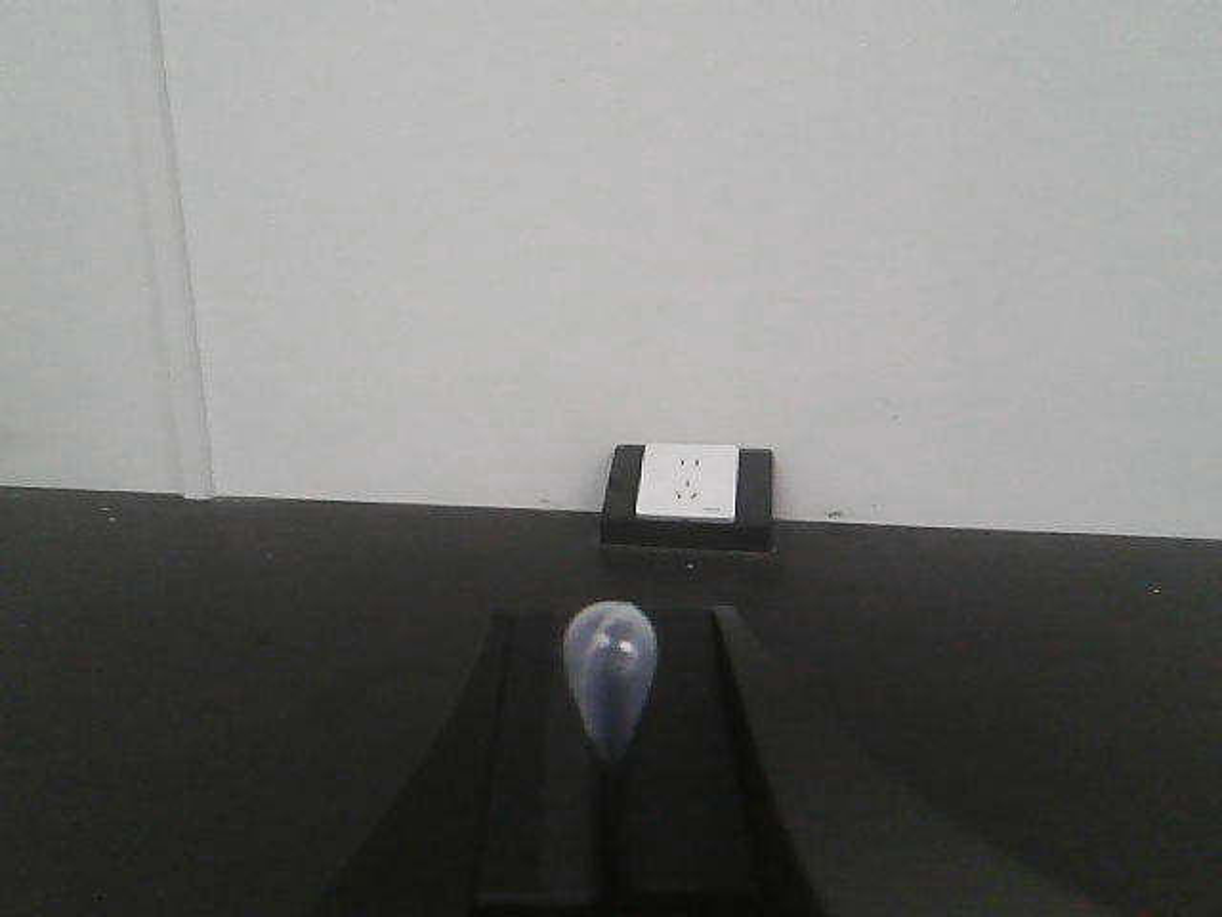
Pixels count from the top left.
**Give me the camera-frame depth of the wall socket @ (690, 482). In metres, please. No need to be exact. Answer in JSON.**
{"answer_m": 0.83}

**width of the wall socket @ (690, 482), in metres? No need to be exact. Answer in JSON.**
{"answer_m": 0.09}

